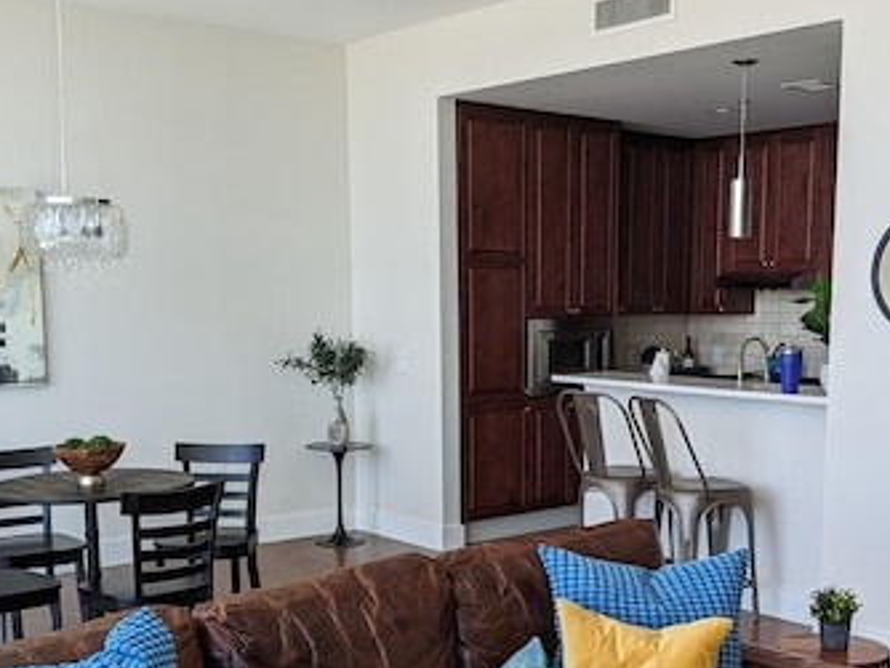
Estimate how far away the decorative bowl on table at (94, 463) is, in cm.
477.3
